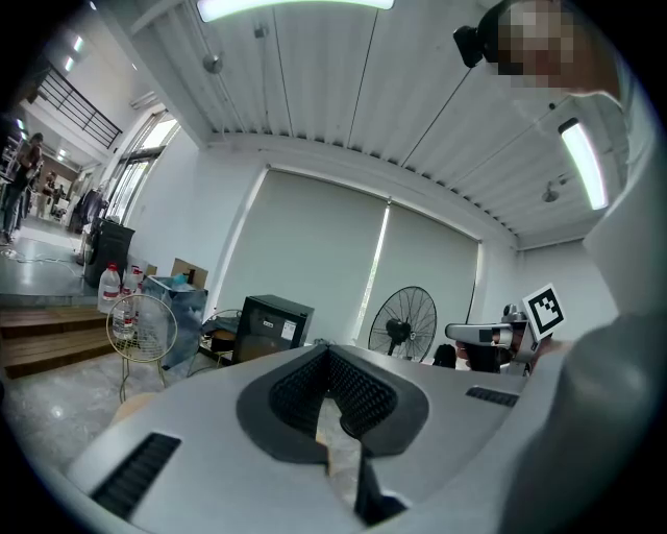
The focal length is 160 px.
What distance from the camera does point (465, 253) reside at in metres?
2.04

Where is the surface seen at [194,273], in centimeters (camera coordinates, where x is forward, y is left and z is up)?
(149.0, 157.8, -7.7)

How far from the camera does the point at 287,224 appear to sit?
6.157 ft

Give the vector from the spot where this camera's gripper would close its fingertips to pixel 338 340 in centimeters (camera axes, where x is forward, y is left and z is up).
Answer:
(168.8, -8.0, -83.3)

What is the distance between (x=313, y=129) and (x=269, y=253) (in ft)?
5.34

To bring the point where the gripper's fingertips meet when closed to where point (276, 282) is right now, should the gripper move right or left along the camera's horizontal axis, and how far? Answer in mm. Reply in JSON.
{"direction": "left", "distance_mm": 647}

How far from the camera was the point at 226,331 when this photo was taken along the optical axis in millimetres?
1240

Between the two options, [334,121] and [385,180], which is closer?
[334,121]

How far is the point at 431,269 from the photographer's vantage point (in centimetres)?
195.7

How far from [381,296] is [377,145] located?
1.85 metres

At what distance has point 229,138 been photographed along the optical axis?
66.73 inches

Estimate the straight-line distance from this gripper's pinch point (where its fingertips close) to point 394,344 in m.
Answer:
1.39

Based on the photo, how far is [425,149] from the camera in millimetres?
1370

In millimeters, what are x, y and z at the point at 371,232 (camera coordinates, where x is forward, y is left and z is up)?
(1946, -517, 448)

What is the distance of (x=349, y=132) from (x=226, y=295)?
2.43 m

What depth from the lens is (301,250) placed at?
185.6cm

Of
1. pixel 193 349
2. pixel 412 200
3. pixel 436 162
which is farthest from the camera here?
pixel 412 200

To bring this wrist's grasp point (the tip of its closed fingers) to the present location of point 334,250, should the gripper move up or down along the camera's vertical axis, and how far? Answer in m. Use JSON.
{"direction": "up", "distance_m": 0.250}

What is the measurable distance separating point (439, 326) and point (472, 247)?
1.42m

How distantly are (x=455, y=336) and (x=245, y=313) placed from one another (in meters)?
0.97

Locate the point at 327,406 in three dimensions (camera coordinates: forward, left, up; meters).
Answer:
(1.342, 0.033, -1.466)

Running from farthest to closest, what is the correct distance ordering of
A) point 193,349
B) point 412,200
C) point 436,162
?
1. point 412,200
2. point 436,162
3. point 193,349

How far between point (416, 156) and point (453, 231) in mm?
1285

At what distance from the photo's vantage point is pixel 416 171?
176.5 cm

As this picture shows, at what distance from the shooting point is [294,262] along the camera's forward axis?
1.84m

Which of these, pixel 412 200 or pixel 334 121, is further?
pixel 412 200
